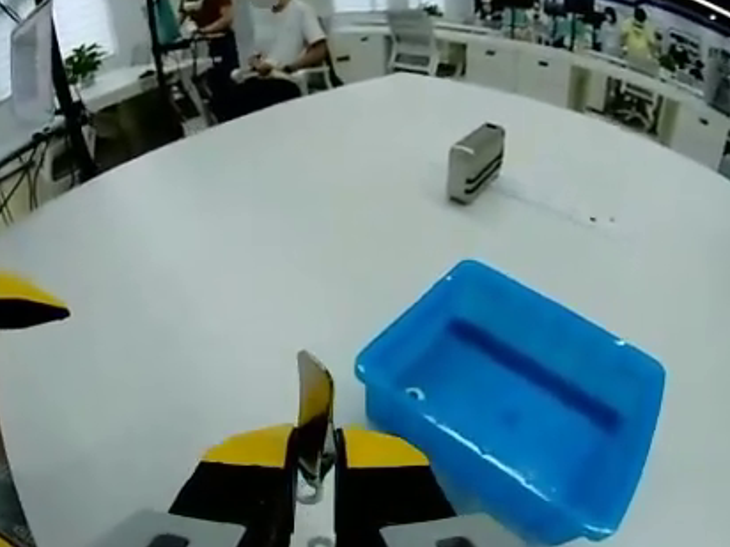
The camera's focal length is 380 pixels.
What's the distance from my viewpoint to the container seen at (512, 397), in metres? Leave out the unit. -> 0.228
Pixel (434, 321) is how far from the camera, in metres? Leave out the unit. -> 0.248
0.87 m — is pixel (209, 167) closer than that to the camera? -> Yes.
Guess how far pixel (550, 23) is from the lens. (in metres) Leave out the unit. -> 3.463
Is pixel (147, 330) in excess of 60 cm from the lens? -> No.
